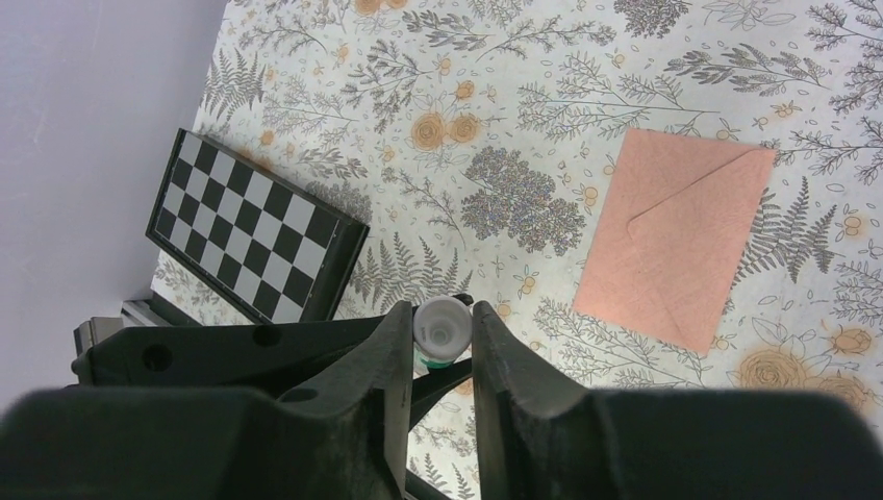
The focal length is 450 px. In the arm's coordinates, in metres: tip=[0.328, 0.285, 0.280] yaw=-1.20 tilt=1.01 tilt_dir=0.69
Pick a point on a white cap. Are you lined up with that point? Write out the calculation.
White cap: at (443, 318)
Going straight down, the gripper lands at: (443, 310)
Gap right in the picture ≈ 0.002 m
Gap up in the picture ≈ -0.002 m
Picture right, in the arm's axes = (cos(yaw), sin(yaw)) = (cos(-1.20), sin(-1.20)) = (0.362, -0.932)
Picture up, in the arm's axes = (-sin(yaw), cos(yaw)) = (0.932, 0.362)
Move = gap right · picture right + gap up · picture up = 0.002 · (0.362, -0.932) + (-0.002) · (0.932, 0.362) = (-0.001, -0.003) m
Goal = tip + move = (0.328, 0.285) + (-0.001, -0.003) = (0.327, 0.282) m
Length of the move = √((-0.001)² + (-0.003)²) = 0.003 m
Lined up (within 0.02 m)? 0.003 < 0.02, so yes
